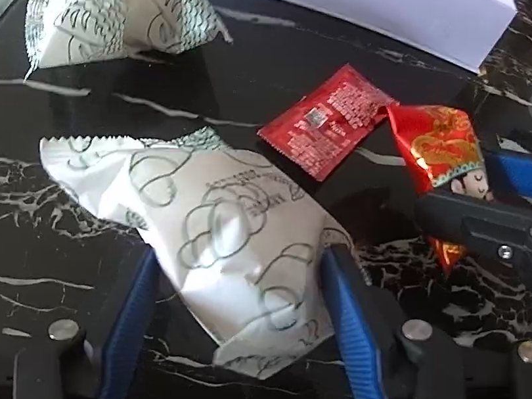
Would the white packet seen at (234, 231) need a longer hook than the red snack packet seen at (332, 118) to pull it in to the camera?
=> No
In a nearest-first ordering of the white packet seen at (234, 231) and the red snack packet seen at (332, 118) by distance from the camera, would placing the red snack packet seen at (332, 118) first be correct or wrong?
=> Wrong
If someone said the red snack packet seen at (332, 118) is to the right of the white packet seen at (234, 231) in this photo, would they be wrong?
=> No
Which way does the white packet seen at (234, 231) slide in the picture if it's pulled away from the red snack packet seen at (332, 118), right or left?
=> Left
